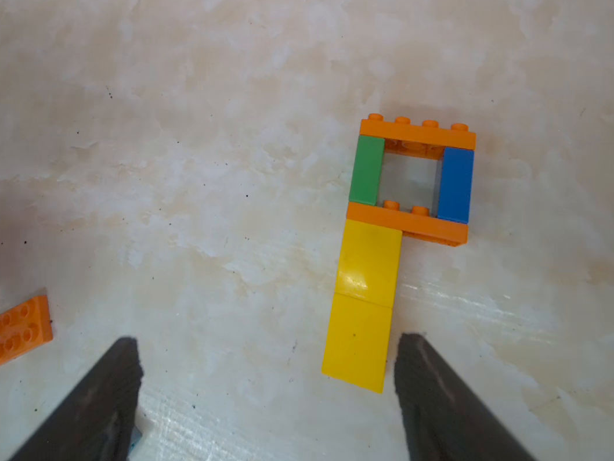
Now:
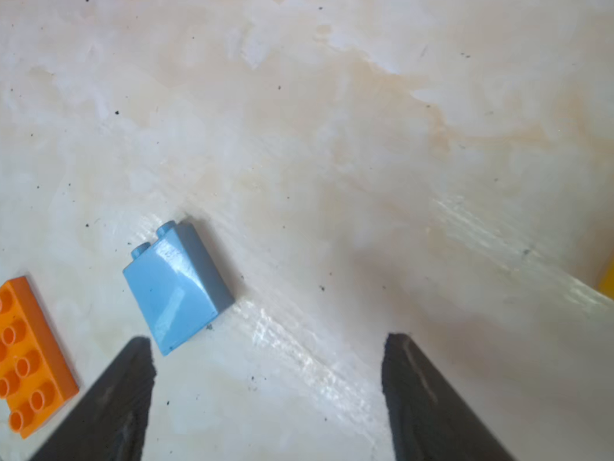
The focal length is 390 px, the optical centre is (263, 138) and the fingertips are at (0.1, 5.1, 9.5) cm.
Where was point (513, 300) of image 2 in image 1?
[293, 379]
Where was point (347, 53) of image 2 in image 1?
[187, 248]
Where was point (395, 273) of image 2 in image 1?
[232, 382]
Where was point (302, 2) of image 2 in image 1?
[159, 222]
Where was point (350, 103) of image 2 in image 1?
[193, 279]
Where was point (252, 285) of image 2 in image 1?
[152, 419]
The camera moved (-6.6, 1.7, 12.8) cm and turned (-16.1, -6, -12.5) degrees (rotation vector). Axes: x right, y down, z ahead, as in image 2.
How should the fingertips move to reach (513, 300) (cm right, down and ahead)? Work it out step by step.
In image 1: (293, 379)
Lens distortion: small
With the camera's turn undone = (293, 379) rotated by (16.1, 6, 12.5) degrees = (292, 253)
Disparity in x = 292 - 513 = -221 px
Pixels from centre = 292 - 263 = 29 px
Depth = (focal length * move right - pixels from centre * move ahead) / disparity = (390 * (-6.6) - 29 * 12.8) / (-221) = (-2574 - 371.2) / (-221) = -2945.2 / (-221) = 13.3 cm
Right of the camera: about 8.5 cm
Down from the camera: about 5.2 cm
From the fingertips = (right, down, depth) - fingertips = (8.5, 5.2, 13.3) - (0.1, 5.1, 9.5) = (8.4, 0.1, 3.8) cm
If I closed now, would that point be between the fingertips? no
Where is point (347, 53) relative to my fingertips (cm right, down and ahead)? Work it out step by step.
In image 1: (187, 248)
Lens distortion: small
With the camera's turn undone = (187, 248) rotated by (16.1, 6, 12.5) degrees = (221, 122)
Disparity in x = 221 - 347 = -126 px
Pixels from centre = 221 - 263 = -42 px
Depth = (focal length * move right - pixels from centre * move ahead) / disparity = (390 * (-6.6) - (-42) * 12.8) / (-126) = (-2574 - (-537.6)) / (-126) = -2036.4 / (-126) = 16.2 cm
Right of the camera: about 3.5 cm
Down from the camera: about -3.3 cm
From the fingertips = (right, down, depth) - fingertips = (3.5, -3.3, 16.2) - (0.1, 5.1, 9.5) = (3.4, -8.4, 6.7) cm
If I closed now, would that point be between the fingertips? no
